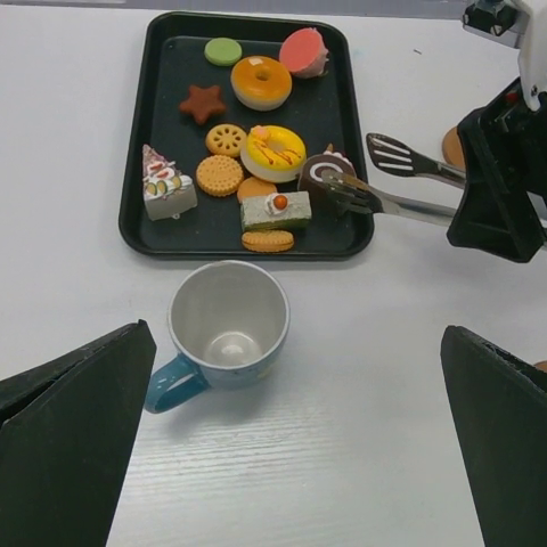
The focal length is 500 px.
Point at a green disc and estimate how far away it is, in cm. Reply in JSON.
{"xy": [221, 50], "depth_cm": 58.6}
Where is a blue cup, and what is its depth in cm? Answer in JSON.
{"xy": [228, 316], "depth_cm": 40.2}
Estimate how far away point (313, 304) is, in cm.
46.0
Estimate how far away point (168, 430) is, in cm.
39.3
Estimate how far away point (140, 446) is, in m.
0.384
